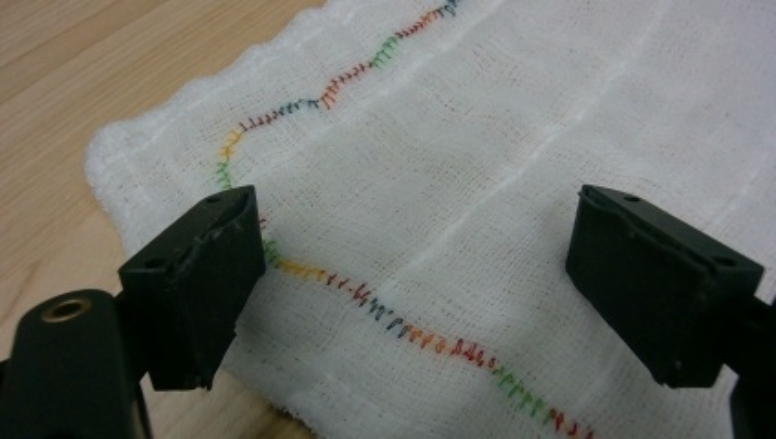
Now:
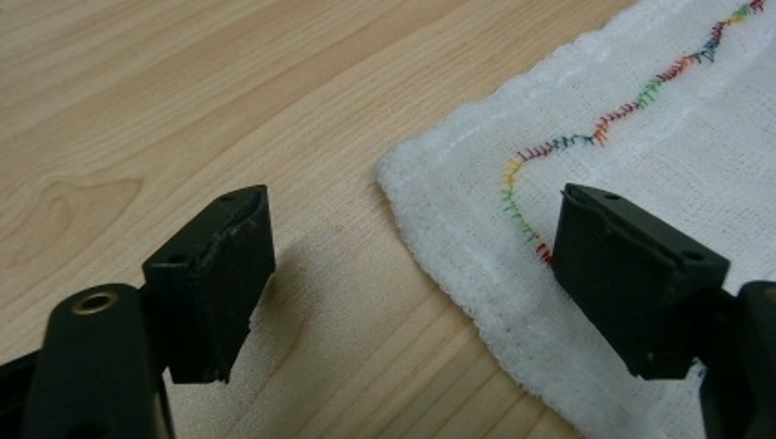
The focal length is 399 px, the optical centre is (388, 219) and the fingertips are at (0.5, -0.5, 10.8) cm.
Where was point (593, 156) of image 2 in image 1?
[315, 119]
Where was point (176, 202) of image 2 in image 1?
out of view
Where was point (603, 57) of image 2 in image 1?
[345, 19]
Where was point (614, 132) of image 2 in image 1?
[342, 93]
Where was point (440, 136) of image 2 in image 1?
[161, 113]
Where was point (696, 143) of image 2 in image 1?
[418, 96]
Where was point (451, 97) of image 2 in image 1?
[176, 76]
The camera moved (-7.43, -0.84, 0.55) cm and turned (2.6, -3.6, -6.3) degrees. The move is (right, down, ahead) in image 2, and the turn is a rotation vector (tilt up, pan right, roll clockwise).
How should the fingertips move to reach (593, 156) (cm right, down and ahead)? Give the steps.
Same point in image 1: (315, 119)
Lens distortion: small
Without the rotation = (315, 119) rotated by (-2.6, 3.6, 6.3) degrees = (351, 133)
Parallax in x = 351 - 593 = -242 px
Pixels from centre = 351 - 388 = -37 px
Depth = (focal length · move right - pixels from centre · move ahead) / parallax = (399 · (-7.43) - (-37) · 0.55) / (-242) = (-2964.57 - (-20.35)) / (-242) = -2944.22 / (-242) = 12.2 cm
Right of the camera = (x - centre x) · depth / focal length = (593 - 388) · 12.2 / 399 = 6.3 cm
Down from the camera = (y - centre y) · depth / focal length = (156 - 219) · 12.2 / 399 = -1.9 cm
From the fingertips = (right, down, depth) - fingertips = (6.3, -1.9, 12.2) - (0.5, -0.5, 10.8) = (5.8, -1.4, 1.4) cm
Would the fingertips close on that exact spot? no
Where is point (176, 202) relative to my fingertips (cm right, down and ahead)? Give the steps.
Same point in image 1: out of view, so can't triangulate
Estimated depth ≈ 11.3 cm
Right of the camera = (x - centre x) · depth / focal length = (176 - 388) · 11.3 / 399 = -6.0 cm
Down from the camera = (y - centre y) · depth / focal length = (202 - 219) · 11.3 / 399 = -0.5 cm
From the fingertips = (right, down, depth) - fingertips = (-6.0, -0.5, 11.3) - (0.5, -0.5, 10.8) = (-6.5, 0.0, 0.5) cm
Would the fingertips close on that exact spot? no
